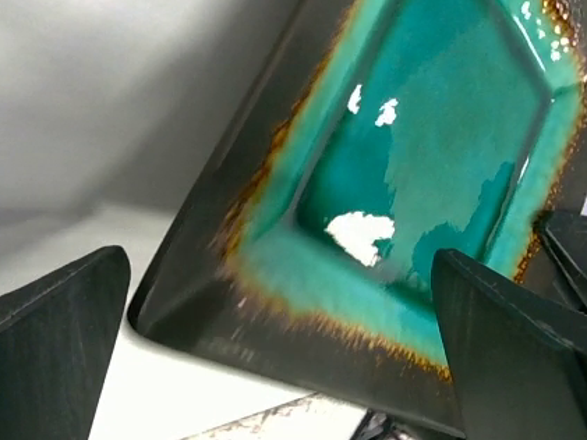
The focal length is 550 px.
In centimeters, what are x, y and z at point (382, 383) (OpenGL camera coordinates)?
(3.1, -5.7, -19.1)

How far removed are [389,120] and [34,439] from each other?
145 millimetres

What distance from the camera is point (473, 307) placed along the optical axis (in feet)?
0.38

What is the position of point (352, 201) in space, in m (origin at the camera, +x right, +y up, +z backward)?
(0.020, 0.007, -0.189)

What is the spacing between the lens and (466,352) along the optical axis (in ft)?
0.40

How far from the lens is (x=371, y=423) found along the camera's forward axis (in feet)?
1.64

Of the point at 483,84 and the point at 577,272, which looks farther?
the point at 577,272

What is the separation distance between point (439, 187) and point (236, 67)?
97mm

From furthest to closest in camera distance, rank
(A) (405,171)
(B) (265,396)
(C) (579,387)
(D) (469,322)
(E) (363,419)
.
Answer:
(E) (363,419) > (B) (265,396) > (A) (405,171) > (D) (469,322) > (C) (579,387)

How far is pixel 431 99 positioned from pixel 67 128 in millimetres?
130

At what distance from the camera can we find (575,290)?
266mm

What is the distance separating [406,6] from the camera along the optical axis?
180 mm

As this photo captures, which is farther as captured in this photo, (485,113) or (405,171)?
(485,113)

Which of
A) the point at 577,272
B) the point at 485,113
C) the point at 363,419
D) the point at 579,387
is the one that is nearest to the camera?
the point at 579,387

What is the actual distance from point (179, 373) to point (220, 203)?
4.93 inches

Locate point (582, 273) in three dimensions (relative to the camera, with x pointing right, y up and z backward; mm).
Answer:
(139, -26, -260)

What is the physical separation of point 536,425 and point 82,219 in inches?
5.09

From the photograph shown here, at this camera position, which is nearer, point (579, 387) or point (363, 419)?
point (579, 387)

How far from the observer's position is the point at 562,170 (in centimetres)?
26.6

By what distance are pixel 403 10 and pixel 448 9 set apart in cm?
2.6

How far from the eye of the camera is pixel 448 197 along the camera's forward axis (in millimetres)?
223

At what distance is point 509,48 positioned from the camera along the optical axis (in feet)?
0.75

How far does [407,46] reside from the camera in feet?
0.62
